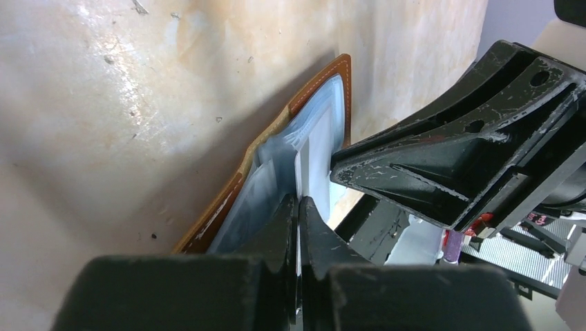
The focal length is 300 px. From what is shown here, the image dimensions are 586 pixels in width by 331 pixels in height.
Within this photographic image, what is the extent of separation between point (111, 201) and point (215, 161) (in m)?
0.04

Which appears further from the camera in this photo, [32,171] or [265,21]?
[265,21]

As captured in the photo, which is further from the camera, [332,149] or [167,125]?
[332,149]

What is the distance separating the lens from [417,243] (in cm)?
55.0

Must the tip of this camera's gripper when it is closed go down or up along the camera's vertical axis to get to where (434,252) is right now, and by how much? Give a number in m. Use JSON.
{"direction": "down", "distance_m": 0.206}

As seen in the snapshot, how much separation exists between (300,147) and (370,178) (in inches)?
2.49

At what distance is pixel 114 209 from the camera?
96 millimetres

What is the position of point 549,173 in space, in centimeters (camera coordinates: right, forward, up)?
(12.5, 14.7, -0.4)

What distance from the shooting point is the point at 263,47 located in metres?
0.13

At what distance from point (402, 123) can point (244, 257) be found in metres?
0.17

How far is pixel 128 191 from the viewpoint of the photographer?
0.322 ft

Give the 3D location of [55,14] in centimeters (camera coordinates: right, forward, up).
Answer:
(-5.9, 7.2, 3.7)

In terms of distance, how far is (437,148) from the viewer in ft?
0.53

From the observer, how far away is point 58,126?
7.8cm

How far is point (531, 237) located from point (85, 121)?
143.0 centimetres

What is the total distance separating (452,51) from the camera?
38.8 centimetres

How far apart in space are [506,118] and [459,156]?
0.03 meters

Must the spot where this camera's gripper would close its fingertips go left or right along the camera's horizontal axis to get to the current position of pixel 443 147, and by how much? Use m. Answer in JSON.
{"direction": "right", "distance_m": 0.076}

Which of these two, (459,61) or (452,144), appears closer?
(452,144)

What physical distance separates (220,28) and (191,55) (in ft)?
0.05

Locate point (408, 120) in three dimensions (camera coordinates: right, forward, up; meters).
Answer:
(0.067, 0.180, 0.027)

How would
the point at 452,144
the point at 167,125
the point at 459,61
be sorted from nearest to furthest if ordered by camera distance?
the point at 167,125
the point at 452,144
the point at 459,61

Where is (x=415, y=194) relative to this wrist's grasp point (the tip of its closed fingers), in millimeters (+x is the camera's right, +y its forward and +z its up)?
(72, 34, 1)

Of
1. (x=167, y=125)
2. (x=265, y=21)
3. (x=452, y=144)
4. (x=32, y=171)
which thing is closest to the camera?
(x=32, y=171)

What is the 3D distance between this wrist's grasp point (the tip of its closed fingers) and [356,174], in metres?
0.04

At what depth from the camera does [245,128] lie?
13.3 cm

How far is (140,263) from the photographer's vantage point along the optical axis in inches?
1.30
